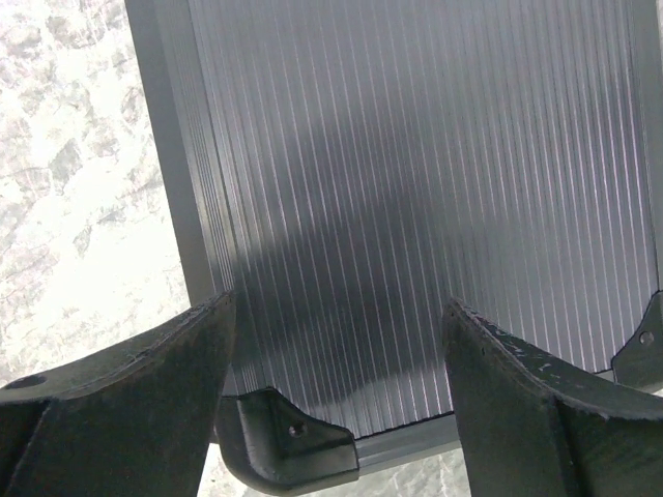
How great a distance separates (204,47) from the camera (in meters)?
0.15

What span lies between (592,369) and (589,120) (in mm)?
101

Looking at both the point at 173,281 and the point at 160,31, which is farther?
the point at 173,281

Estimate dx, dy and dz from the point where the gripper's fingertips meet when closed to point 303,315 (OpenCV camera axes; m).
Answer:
(-0.012, 0.006, 0.013)

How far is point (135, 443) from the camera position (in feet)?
0.28

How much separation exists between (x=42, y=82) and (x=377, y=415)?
23.0 centimetres

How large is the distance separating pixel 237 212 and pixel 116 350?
7.0 centimetres

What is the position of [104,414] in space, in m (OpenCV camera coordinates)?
(-0.037, 0.027, 0.074)

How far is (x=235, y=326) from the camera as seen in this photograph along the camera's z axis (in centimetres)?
16.0

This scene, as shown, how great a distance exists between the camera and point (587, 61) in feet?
0.55

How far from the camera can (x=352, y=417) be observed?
16.8 centimetres

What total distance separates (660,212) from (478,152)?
0.278ft

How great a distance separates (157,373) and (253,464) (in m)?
0.09

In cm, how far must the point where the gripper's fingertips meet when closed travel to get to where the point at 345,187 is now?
4.2

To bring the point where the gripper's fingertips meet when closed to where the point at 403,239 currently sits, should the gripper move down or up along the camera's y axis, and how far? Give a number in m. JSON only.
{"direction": "up", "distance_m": 0.022}

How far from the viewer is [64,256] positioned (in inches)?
9.51

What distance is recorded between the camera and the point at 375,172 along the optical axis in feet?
0.53

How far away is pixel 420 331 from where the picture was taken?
0.17 metres

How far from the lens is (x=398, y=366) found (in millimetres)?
168

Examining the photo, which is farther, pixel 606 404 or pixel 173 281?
pixel 173 281

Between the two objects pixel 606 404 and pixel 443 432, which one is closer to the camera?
pixel 606 404

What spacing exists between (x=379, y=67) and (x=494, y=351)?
4.32 inches

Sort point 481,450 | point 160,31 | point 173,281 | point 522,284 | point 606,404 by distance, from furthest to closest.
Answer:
point 173,281 → point 522,284 → point 160,31 → point 481,450 → point 606,404

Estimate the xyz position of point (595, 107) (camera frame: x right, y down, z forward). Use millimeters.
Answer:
(104, -56, 170)

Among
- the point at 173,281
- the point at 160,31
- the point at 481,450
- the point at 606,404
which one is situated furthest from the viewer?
the point at 173,281

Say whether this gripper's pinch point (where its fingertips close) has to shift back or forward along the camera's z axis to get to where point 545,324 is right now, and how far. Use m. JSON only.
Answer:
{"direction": "forward", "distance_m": 0.025}

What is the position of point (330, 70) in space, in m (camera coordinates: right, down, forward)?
(0.000, -0.062, 0.156)
